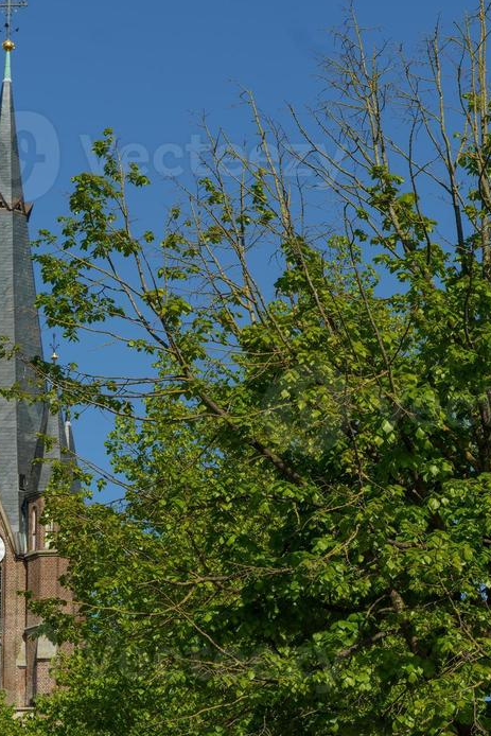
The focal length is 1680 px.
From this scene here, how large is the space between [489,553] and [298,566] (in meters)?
1.79

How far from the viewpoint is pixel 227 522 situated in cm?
1841

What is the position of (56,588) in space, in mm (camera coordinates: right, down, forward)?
(-8958, 10440, 79099)

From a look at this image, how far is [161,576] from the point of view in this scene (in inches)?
639

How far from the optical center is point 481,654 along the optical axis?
14576mm

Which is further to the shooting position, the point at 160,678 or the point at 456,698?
the point at 160,678

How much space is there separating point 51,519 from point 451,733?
42.7ft

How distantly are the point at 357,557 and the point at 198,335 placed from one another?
277 centimetres

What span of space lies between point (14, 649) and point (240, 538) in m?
63.8

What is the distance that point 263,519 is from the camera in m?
19.3

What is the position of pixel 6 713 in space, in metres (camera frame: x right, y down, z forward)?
(-7.58, 10.96, 52.78)

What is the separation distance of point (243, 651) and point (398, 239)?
4.49 meters

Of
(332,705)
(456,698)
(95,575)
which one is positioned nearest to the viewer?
(456,698)

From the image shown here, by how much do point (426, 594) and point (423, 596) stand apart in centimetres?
13

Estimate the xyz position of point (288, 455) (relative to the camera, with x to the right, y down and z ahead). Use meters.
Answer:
(0.43, 0.86, 16.54)

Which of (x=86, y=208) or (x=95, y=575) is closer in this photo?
(x=86, y=208)

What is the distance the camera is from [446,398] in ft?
52.6

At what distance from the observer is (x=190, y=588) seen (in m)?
16.9

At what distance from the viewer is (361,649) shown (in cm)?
1583

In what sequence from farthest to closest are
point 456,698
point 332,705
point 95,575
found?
1. point 95,575
2. point 332,705
3. point 456,698

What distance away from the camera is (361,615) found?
15.2 meters

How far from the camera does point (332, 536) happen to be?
15264mm
